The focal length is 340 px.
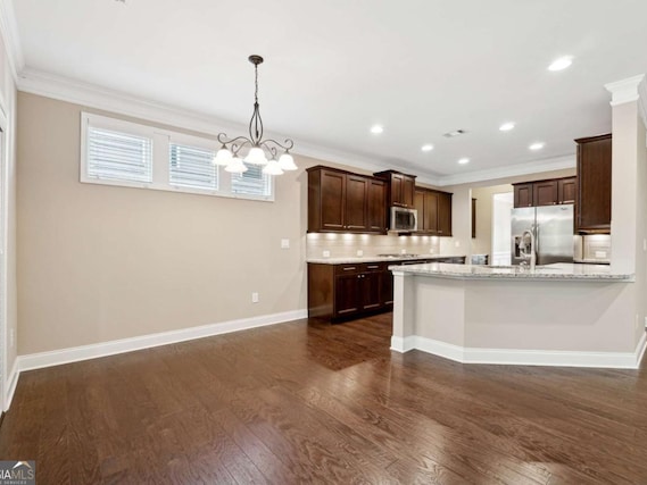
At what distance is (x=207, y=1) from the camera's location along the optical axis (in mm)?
2159

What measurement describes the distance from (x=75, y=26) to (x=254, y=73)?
4.26 feet

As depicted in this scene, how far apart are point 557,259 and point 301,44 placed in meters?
5.40

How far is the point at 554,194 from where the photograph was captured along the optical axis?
18.9ft

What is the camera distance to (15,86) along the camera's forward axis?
2.99m

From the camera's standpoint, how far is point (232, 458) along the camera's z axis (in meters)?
1.84

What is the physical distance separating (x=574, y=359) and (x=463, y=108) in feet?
9.19

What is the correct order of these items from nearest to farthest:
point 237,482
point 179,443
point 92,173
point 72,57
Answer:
1. point 237,482
2. point 179,443
3. point 72,57
4. point 92,173

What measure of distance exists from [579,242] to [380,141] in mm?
3970

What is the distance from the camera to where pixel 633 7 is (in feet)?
7.03

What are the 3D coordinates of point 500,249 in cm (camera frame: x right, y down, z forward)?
(453, 18, 862)

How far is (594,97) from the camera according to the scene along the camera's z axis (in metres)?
3.42

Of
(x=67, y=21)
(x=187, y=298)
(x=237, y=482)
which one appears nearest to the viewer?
(x=237, y=482)

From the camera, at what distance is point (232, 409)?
238cm

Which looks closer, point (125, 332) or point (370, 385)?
point (370, 385)

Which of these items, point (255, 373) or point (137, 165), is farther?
point (137, 165)

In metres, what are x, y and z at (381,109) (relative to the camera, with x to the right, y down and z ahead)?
(0.67, -1.52, 3.89)

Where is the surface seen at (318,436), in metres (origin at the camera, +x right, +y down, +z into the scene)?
(-0.03, 1.17, 2.03)

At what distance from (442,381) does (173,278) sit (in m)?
3.03

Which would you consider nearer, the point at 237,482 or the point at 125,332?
the point at 237,482

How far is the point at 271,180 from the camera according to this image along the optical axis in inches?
188

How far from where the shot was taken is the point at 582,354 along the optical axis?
315cm

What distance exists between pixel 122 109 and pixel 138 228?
1263 millimetres
